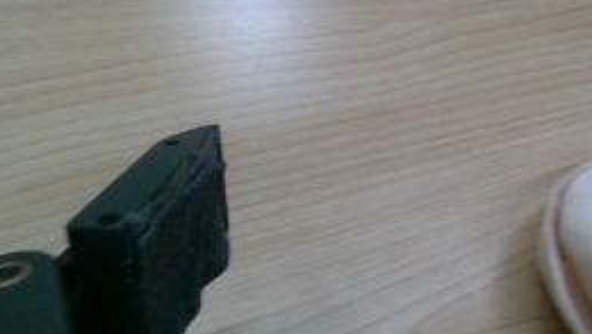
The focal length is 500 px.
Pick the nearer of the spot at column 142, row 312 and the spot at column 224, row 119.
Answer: The spot at column 142, row 312
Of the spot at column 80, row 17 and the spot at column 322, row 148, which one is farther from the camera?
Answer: The spot at column 80, row 17
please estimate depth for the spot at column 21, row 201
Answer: 5.9in
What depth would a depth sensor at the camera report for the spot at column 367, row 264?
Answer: 5.7in
